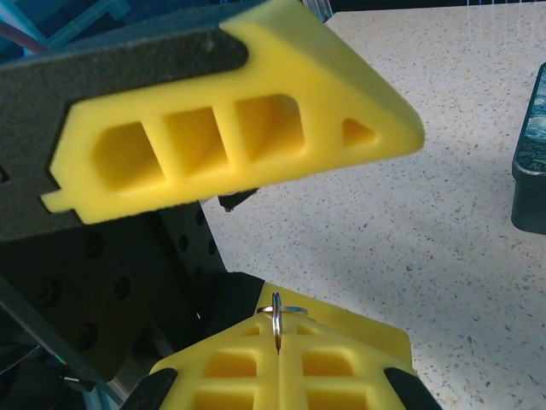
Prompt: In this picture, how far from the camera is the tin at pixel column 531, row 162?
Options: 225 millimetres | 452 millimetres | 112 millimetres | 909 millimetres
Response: 225 millimetres

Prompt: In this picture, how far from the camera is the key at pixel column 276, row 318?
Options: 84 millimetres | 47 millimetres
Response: 84 millimetres

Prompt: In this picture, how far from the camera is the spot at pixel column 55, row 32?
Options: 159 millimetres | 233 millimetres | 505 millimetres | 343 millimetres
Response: 505 millimetres

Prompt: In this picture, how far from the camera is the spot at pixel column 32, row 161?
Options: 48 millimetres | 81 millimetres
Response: 48 millimetres

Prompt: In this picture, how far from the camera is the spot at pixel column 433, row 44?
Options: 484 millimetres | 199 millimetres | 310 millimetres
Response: 484 millimetres

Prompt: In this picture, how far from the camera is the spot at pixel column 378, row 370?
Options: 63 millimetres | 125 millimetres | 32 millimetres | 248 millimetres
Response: 63 millimetres

